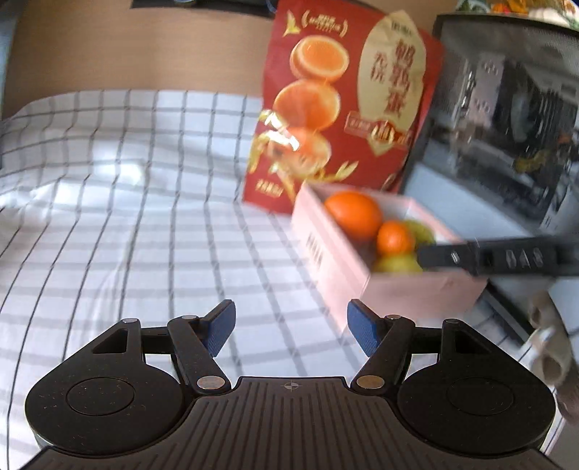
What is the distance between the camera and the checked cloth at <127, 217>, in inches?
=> 12.5
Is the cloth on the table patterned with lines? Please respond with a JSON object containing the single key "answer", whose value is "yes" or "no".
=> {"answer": "yes"}
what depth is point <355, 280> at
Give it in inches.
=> 8.6
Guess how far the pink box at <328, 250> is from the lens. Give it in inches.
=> 10.7
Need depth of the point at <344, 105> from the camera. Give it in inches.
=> 13.1
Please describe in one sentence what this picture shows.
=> A black gripper is positioned over a table covered with a white checked cloth, on which a pink box holding orange and yellow-green fruit stands in front of a red panel printed with oranges.
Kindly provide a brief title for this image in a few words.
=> Gripper Facing a Box of Fruit
